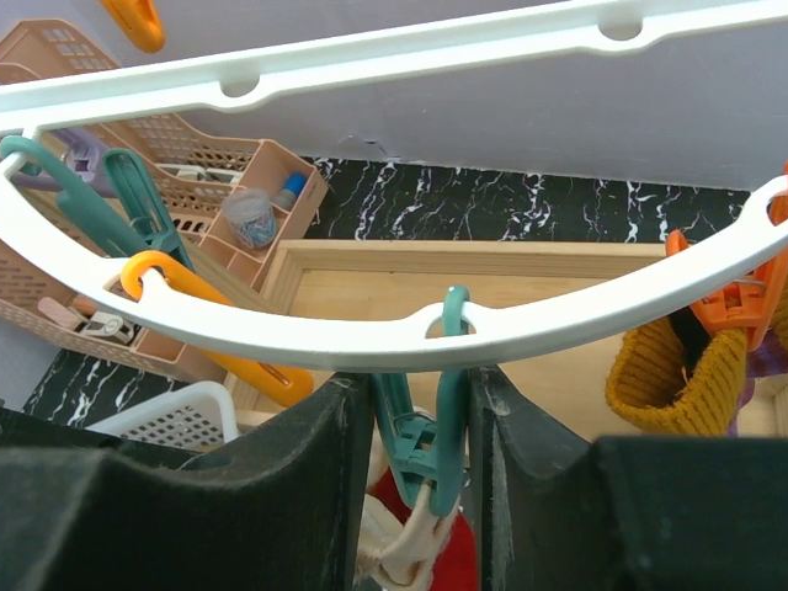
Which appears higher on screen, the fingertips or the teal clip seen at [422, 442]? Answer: The fingertips.
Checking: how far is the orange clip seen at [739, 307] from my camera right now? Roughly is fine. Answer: 165 millimetres.
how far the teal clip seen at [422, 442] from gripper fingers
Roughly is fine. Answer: 22 millimetres.
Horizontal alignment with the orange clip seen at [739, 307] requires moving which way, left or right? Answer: Right.
